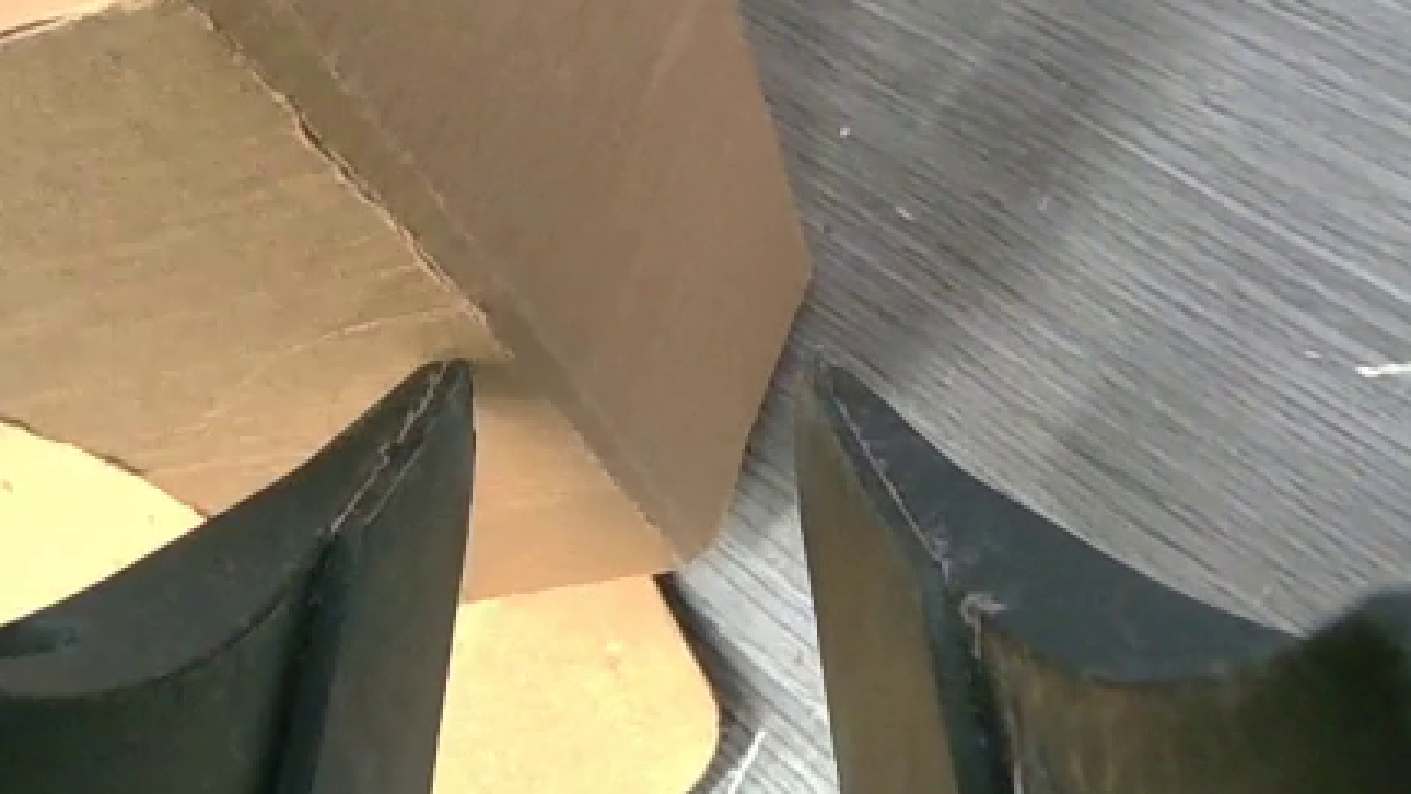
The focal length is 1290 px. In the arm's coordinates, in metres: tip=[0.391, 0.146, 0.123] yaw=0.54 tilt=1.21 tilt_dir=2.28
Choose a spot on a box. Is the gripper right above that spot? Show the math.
Box: pixel (372, 83)
Where the gripper would land: (861, 476)
Offset right in the image ≈ 0.002 m
Offset up in the image ≈ 0.015 m
Image right, in the arm's axes = (cos(yaw), sin(yaw)) = (cos(0.54), sin(0.54)) = (0.858, 0.514)
Image up, in the arm's axes = (-sin(yaw), cos(yaw)) = (-0.514, 0.858)
Move = offset right × image right + offset up × image up = 0.002 × (0.858, 0.514) + 0.015 × (-0.514, 0.858) = (-0.006, 0.014) m
Target = tip + move = (0.391, 0.146) + (-0.006, 0.014) = (0.385, 0.160) m
Length of the move = √((-0.006)² + 0.014²) = 0.015 m
Lined up (within 0.02 m)? 0.015 < 0.02, so yes
